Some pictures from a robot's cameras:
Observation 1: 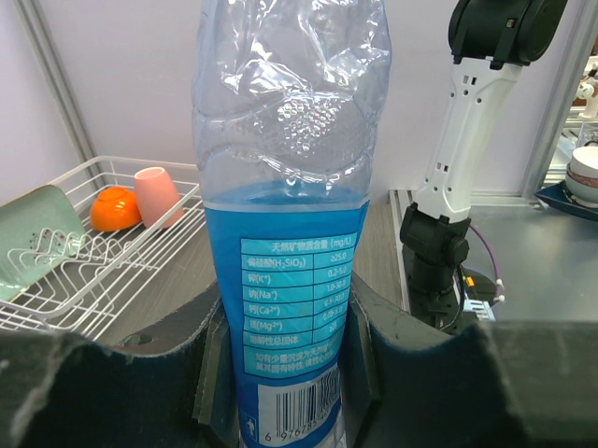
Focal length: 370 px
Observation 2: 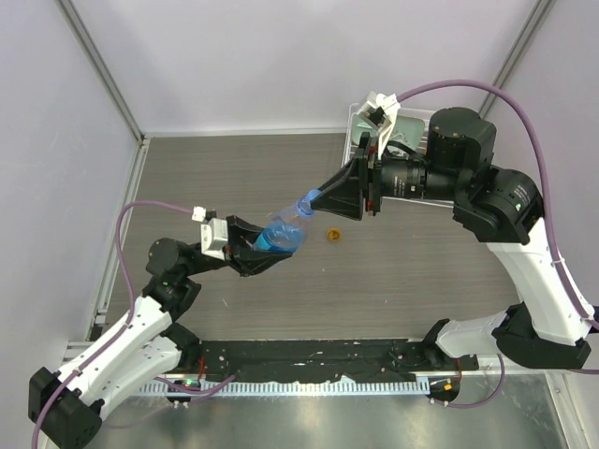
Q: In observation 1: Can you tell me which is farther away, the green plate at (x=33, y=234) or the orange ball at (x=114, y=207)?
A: The orange ball.
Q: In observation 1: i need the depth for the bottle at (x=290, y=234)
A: 8.2 cm.
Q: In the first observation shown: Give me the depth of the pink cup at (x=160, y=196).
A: 69.7 cm.
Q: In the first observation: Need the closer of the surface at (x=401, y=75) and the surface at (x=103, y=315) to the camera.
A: The surface at (x=103, y=315).
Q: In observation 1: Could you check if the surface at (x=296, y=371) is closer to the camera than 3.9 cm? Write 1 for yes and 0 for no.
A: 0
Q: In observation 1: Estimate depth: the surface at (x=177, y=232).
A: 74.3 cm.
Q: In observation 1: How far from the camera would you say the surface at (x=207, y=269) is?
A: 65.5 cm.
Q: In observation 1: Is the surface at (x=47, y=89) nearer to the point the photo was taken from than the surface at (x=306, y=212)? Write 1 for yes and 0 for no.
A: 0
